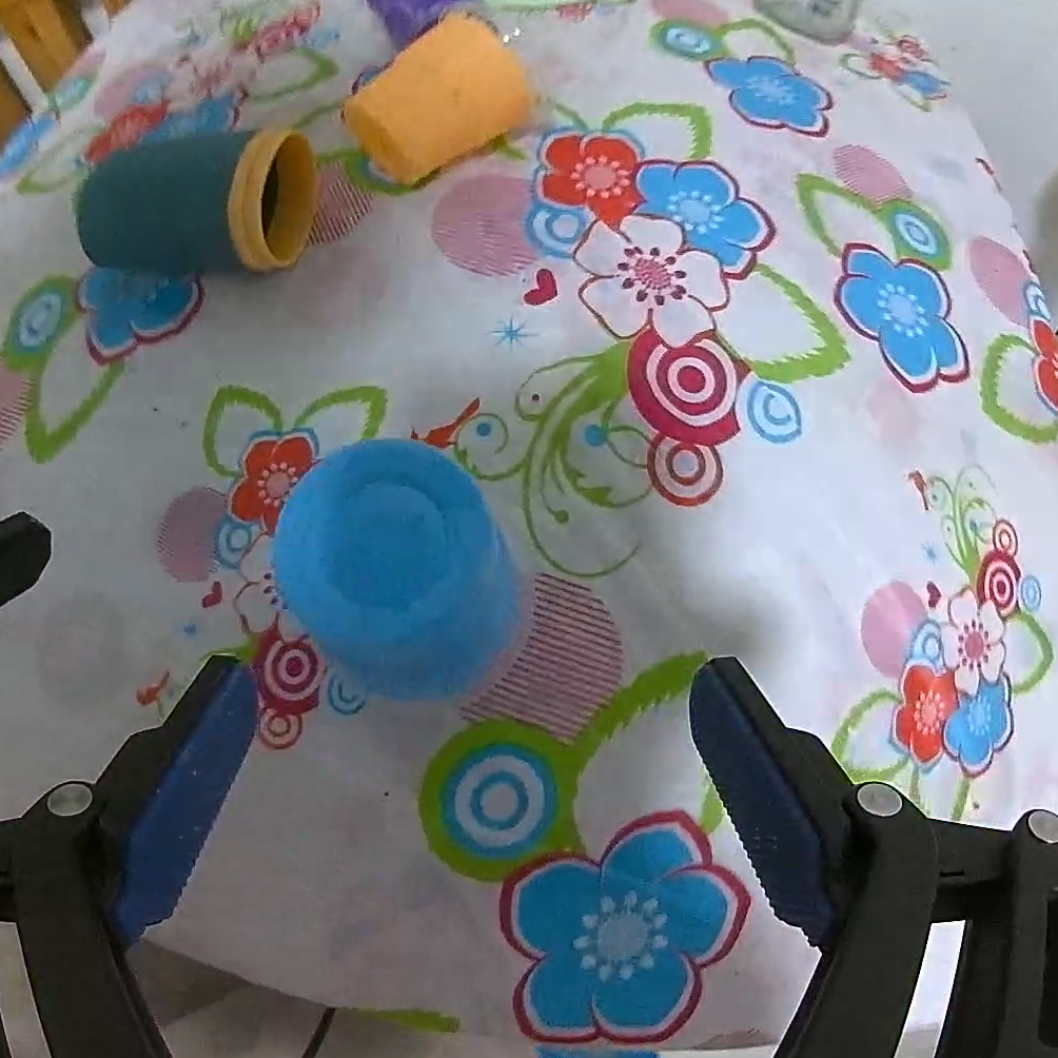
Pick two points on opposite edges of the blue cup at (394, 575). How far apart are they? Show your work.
True size ≈ 5.1 cm
Edges: (301, 621), (496, 526)
Size in the image = √((496 - 301)² + (621 - 526)²) = 217 px
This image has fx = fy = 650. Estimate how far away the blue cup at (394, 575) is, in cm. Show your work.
Depth = focal length · true size / size in the image = 650 · 5.1 / 217 = 15.3 cm
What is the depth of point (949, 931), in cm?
16.4
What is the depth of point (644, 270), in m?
0.27
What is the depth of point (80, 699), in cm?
21.7
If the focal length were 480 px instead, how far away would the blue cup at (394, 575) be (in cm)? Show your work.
Depth = focal length · true size / size in the image = 480 · 5.1 / 217 = 11.3 cm
